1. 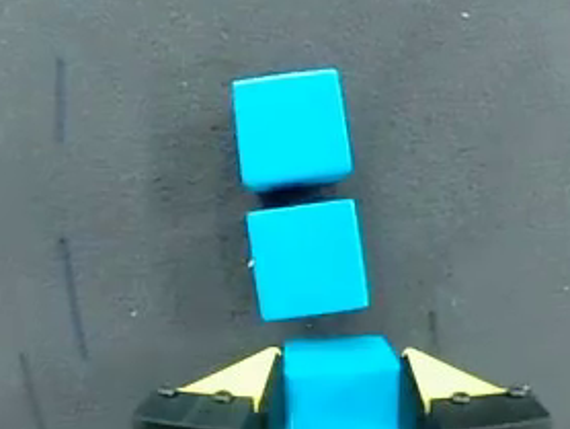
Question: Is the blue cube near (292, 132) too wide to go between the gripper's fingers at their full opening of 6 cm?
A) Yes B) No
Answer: B) No

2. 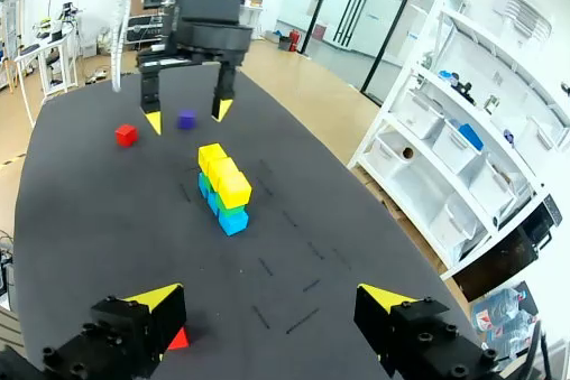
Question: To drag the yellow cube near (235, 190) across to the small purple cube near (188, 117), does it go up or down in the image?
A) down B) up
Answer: B) up

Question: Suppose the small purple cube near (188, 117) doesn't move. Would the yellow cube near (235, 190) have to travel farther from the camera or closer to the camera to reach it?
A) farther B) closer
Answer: A) farther

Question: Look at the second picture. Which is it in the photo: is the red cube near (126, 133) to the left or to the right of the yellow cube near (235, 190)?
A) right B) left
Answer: B) left

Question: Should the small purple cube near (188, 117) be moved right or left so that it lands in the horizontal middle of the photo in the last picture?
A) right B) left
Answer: A) right

